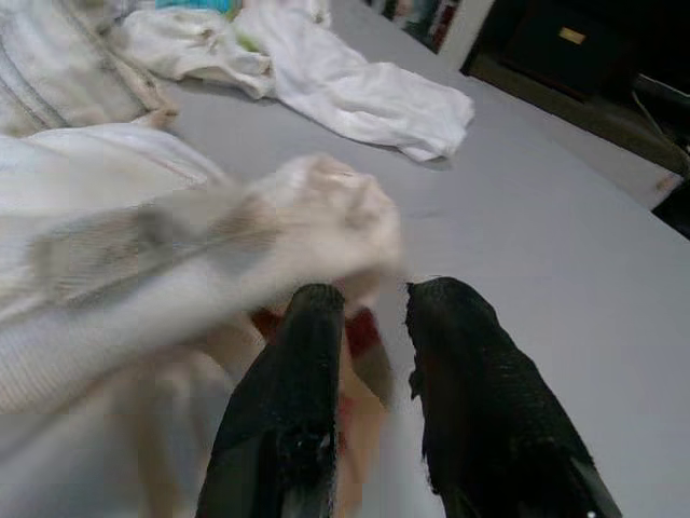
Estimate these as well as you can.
The estimated depth of the spot at pixel (299, 87) from the camera is 0.38 meters.
The spot at pixel (149, 119) sits 0.17 meters from the camera.
The estimated depth of the spot at pixel (388, 71) from the camera is 0.43 meters.
The distance of the spot at pixel (299, 87) from the spot at pixel (457, 208) is about 0.17 meters.
